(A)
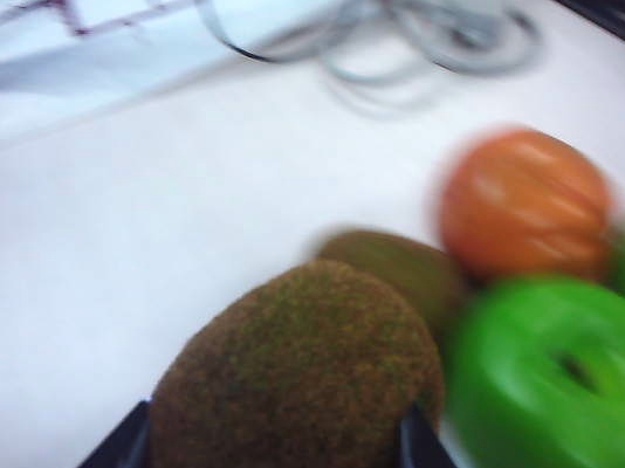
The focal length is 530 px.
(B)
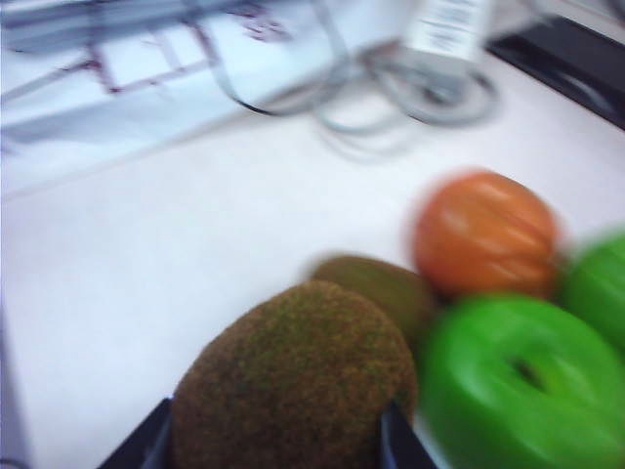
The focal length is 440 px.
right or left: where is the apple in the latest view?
Right
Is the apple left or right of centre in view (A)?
Right
